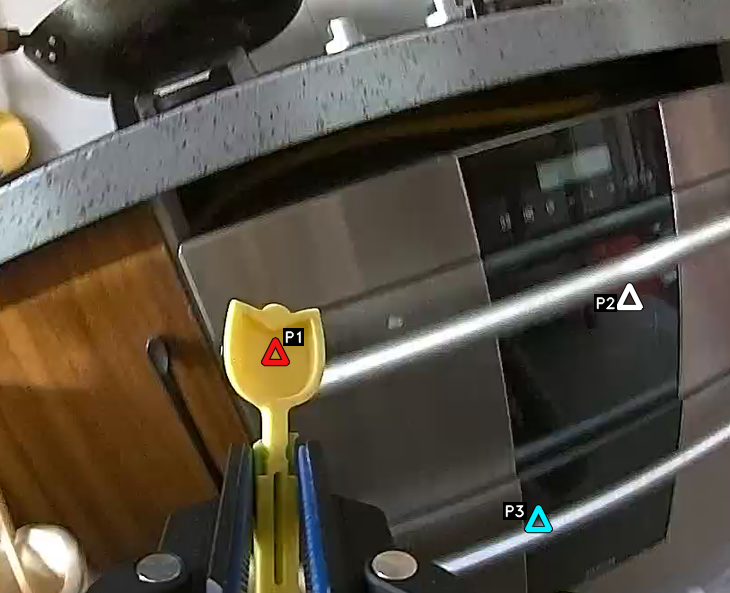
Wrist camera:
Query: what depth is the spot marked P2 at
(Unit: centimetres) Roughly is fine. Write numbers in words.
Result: Forty-four centimetres.
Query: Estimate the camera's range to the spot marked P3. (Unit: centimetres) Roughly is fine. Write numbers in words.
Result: Forty-nine centimetres.
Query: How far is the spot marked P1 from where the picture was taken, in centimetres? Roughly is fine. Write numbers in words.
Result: Thirteen centimetres.
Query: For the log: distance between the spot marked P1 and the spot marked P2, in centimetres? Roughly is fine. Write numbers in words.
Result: Forty centimetres.
